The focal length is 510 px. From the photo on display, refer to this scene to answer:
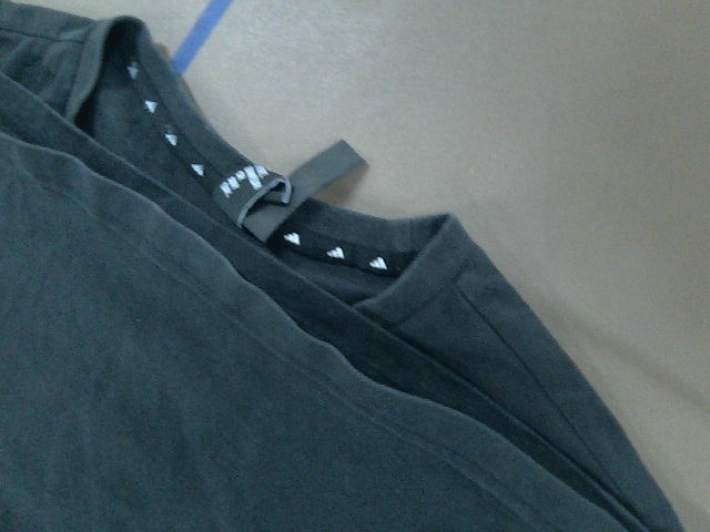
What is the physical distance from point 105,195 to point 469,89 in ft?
0.56

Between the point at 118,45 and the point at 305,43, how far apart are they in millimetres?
94

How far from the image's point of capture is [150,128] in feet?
0.78

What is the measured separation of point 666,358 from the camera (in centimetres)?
18.6

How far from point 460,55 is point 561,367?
0.427 ft

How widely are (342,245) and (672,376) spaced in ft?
0.43

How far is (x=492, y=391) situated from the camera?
191mm

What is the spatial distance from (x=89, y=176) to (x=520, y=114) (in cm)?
19.7

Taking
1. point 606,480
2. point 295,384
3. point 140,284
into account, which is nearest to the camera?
point 606,480

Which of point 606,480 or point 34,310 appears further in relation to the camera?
point 34,310

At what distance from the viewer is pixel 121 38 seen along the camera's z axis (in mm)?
245

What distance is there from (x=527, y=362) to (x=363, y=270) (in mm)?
73

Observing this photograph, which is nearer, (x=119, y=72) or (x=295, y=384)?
(x=295, y=384)

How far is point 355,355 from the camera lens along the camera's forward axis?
204 millimetres

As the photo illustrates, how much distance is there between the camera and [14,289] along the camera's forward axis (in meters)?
0.25

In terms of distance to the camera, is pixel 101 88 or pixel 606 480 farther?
pixel 101 88

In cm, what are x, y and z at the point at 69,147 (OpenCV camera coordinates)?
(-13.9, -5.7, 24.9)

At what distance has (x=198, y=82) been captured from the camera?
0.783ft

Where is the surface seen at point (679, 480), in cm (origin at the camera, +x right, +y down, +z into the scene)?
(11.5, 7.7, 18.1)

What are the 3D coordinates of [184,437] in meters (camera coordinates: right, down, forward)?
(-0.074, 0.074, 0.220)

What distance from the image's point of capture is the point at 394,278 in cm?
20.9

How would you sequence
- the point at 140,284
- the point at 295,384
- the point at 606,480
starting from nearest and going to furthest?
1. the point at 606,480
2. the point at 295,384
3. the point at 140,284

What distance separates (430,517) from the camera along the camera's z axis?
193 millimetres
